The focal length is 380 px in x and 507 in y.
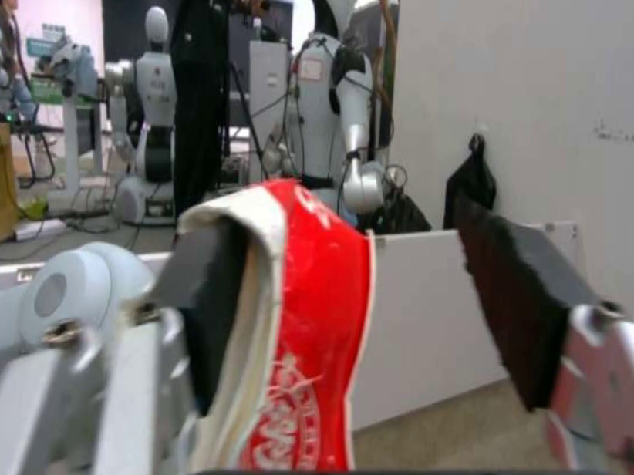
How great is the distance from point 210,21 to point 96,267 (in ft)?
6.036

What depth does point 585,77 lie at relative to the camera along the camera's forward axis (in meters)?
1.199

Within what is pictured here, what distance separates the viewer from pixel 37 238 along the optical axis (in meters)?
2.202

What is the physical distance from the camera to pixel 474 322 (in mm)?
1059

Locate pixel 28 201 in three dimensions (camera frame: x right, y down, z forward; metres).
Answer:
(-2.002, -0.189, 2.662)

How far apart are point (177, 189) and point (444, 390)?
1.594 m

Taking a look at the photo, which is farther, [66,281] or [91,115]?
[91,115]

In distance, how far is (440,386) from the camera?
1.043 m

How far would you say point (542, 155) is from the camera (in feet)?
4.408

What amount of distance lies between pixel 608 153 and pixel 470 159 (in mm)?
526

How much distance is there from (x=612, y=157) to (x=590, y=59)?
0.834ft

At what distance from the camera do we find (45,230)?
2.288 meters

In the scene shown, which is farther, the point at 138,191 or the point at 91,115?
the point at 91,115

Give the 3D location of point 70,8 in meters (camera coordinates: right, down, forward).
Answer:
(-3.406, -2.390, 5.233)

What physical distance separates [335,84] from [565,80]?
808 millimetres

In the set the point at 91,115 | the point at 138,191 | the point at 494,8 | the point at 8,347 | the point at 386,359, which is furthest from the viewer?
the point at 91,115

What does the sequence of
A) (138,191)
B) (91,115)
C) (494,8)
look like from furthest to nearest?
(91,115), (138,191), (494,8)

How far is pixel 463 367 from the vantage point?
1070 mm

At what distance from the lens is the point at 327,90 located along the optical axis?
122.1cm

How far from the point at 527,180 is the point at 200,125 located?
1575 mm

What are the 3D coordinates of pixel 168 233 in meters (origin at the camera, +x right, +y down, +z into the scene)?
(-0.956, -0.023, 2.463)

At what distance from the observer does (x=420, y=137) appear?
6.394 feet

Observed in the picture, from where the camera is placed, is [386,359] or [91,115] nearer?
[386,359]
